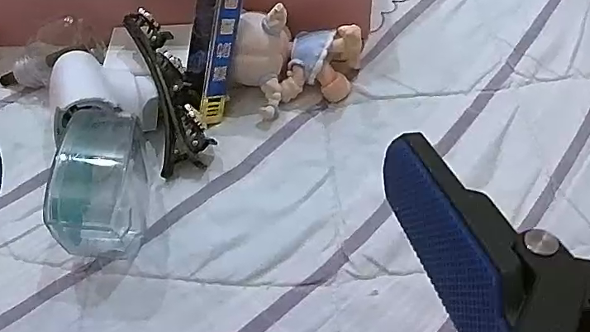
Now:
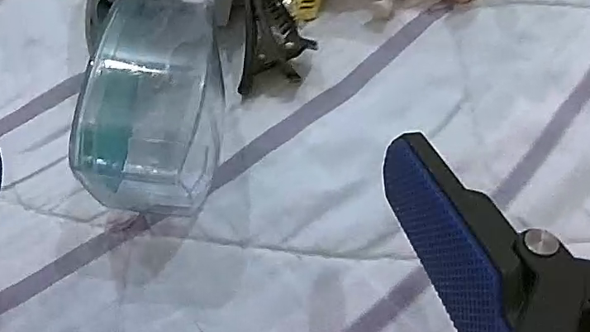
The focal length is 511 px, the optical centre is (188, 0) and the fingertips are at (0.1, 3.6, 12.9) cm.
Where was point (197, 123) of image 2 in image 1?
[133, 197]
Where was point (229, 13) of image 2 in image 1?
[156, 121]
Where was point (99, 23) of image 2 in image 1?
[63, 131]
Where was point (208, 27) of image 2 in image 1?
[136, 135]
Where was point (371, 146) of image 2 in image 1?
[253, 211]
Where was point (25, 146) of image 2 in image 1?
[15, 217]
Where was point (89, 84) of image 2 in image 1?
[55, 170]
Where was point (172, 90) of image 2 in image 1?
[117, 175]
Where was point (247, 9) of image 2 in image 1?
[166, 118]
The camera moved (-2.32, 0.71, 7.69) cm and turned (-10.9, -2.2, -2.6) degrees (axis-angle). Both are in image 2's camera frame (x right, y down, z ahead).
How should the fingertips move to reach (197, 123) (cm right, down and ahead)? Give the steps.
Match in image 1: (133, 197)
Lens distortion: too large to triangulate
Depth by eye ≈ 12.5 cm
Right of the camera = (x − centre x) × depth / focal length = (197 − 188) × 12.5 / 511 = 0.2 cm
Down from the camera = (y − centre y) × depth / focal length = (123 − 0) × 12.5 / 511 = 3.0 cm
Offset = (right, down, depth) − fingertips = (0.2, 3.0, 12.5) − (0.1, 3.6, 12.9) = (0.1, -0.6, -0.4) cm
Between the fingers? yes
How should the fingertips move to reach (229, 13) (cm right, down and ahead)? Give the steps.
Match in image 1: (156, 121)
Lens distortion: small
With the camera's turn undone = (156, 121) rotated by (10.9, 2.2, 2.6) degrees = (173, 20)
Shift in x = 173 − 229 = -56 px
Pixels from centre = 173 − 188 = -15 px
Depth = (focal length × move right − pixels from centre × move ahead) / shift = (511 × (-2.32) − (-15) × 7.69) / (-56) = (-1185.52 − (-115.35)) / (-56) = -1070.17 / (-56) = 19.1 cm
Right of the camera = (x − centre x) × depth / focal length = (229 − 188) × 19.1 / 511 = 1.5 cm
Down from the camera = (y − centre y) × depth / focal length = (13 − 0) × 19.1 / 511 = 0.5 cm
Offset = (right, down, depth) − fingertips = (1.5, 0.5, 19.1) − (0.1, 3.6, 12.9) = (1.4, -3.1, 6.2) cm
Between the fingers? no
